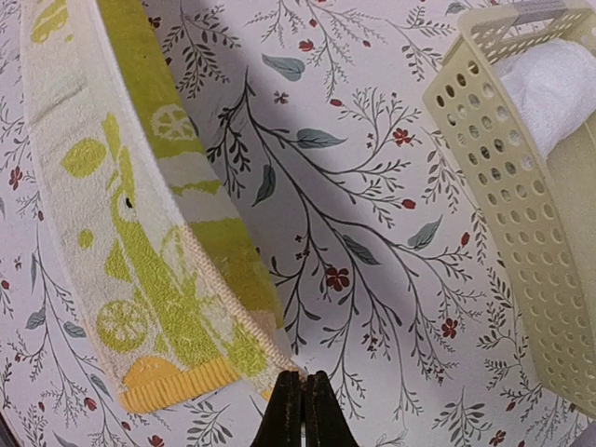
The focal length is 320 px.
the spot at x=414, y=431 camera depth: 19 cm
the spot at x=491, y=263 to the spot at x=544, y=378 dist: 12 cm
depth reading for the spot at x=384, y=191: 20 cm
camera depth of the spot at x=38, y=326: 18 cm
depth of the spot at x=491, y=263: 20 cm
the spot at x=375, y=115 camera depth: 21 cm
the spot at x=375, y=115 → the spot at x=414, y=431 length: 23 cm
